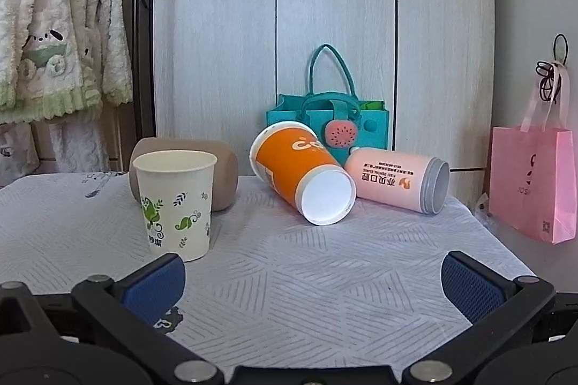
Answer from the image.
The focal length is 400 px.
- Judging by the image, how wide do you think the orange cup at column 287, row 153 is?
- roughly 6.7 cm
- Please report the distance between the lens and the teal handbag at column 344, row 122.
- The camera is 93.3 cm from the teal handbag at column 344, row 122.
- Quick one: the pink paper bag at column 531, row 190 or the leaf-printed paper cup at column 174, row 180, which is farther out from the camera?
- The farther one is the pink paper bag.
